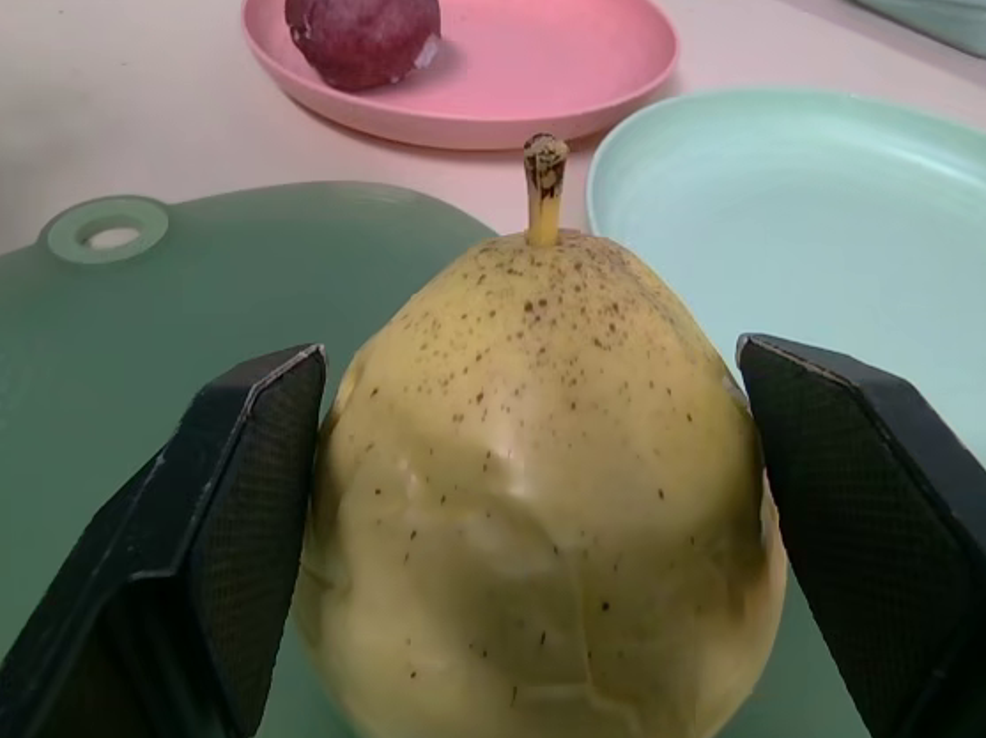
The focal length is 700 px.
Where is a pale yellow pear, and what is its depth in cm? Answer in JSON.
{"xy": [547, 499], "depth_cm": 7.1}
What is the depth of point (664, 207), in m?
0.248
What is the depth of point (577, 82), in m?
0.314
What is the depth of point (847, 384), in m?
0.074
